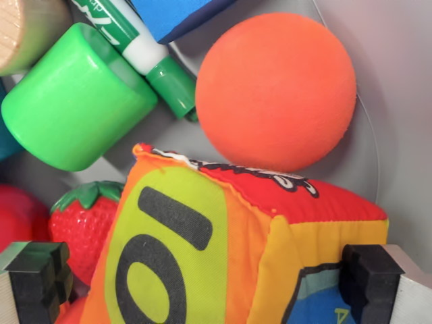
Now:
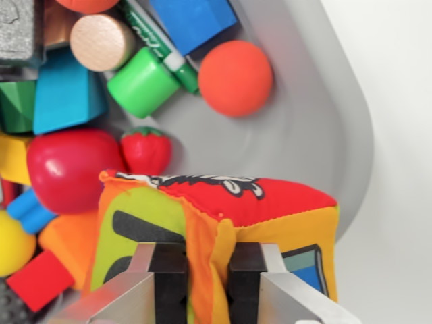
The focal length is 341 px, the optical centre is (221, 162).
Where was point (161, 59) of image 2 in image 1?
[118, 48]
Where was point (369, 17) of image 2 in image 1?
out of view
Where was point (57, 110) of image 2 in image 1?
out of view
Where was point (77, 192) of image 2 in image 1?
out of view
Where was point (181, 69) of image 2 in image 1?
[159, 71]
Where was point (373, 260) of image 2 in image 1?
out of view
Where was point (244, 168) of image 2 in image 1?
hidden
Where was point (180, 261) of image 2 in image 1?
on the gripper
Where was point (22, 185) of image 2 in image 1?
out of view
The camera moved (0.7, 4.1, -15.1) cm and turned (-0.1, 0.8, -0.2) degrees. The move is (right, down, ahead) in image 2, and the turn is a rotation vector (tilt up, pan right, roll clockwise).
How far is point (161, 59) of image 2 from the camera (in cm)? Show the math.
Same point in image 1: (118, 48)
Lens distortion: small
Corrected for the turn = (118, 48) rotated by (0.1, -0.8, 0.2) degrees = (113, 46)
Parallax in x = 113 - 161 = -48 px
Pixels from centre = 113 - 221 = -108 px
Depth = (focal length × move right - pixels from centre × move ahead) / parallax = (341 × 0.7 - (-108) × (-15.1)) / (-48) = (238.7 - 1630.8) / (-48) = -1392.1 / (-48) = 29.0 cm
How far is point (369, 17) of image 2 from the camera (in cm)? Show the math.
Same point in image 1: out of view, so can't triangulate
Depth by eye ≈ 30.6 cm
